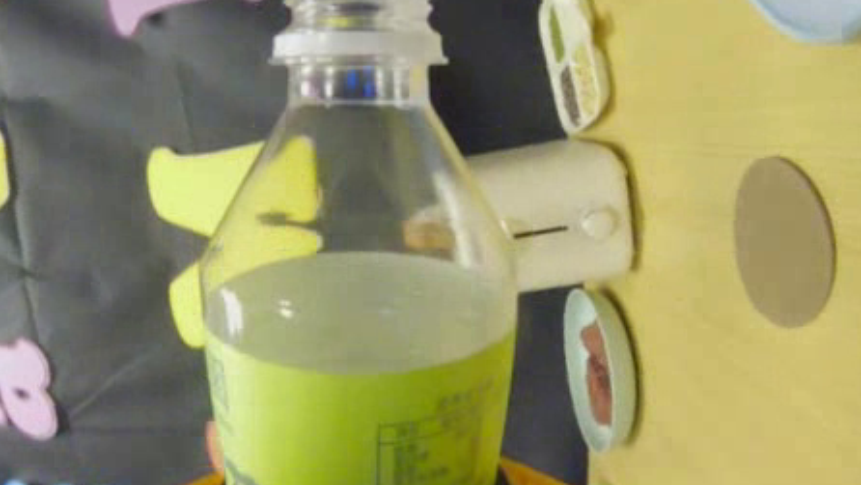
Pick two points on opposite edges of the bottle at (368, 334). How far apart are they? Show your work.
Real size ≈ 5.2 cm
Endpoints: (207, 334), (512, 334)
Apparent size = 512 - 207 = 305 px
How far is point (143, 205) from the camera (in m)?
0.947
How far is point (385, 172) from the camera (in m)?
0.100
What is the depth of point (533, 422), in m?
0.861
